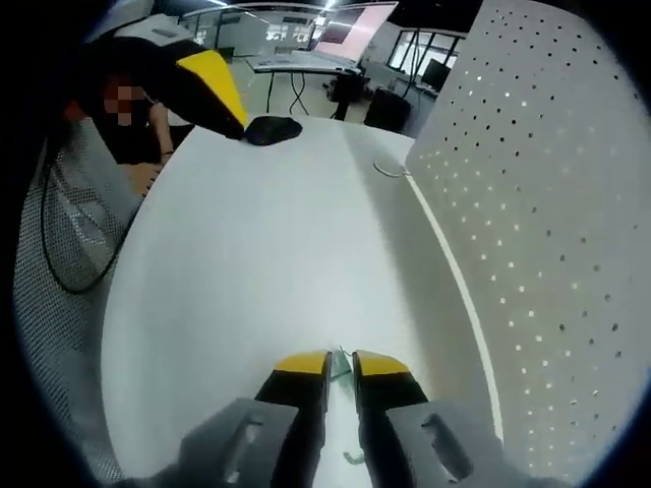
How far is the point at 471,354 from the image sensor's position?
0.175 meters

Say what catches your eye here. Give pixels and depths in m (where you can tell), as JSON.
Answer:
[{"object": "plate", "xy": [549, 224]}, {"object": "thin metal hook", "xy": [343, 364], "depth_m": 0.149}, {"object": "cable", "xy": [76, 292]}]

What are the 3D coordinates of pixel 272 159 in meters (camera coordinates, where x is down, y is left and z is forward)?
(-0.128, 0.094, 0.274)

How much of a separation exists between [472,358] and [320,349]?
16.0 centimetres

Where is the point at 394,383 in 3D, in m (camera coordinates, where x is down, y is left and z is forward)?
(0.052, -0.021, 0.070)

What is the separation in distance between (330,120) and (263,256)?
0.363 metres

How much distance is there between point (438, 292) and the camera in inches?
8.36

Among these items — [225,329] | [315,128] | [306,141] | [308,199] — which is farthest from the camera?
[315,128]

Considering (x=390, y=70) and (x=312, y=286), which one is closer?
(x=312, y=286)

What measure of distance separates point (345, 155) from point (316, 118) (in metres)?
0.160

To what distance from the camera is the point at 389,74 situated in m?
3.248

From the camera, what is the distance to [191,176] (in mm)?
219

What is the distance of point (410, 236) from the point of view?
25.1 cm

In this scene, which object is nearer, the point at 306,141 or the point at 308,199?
the point at 308,199

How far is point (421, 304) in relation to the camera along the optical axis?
198 mm

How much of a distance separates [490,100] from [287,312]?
302mm

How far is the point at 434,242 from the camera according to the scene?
0.256 m

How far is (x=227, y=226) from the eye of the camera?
193 millimetres
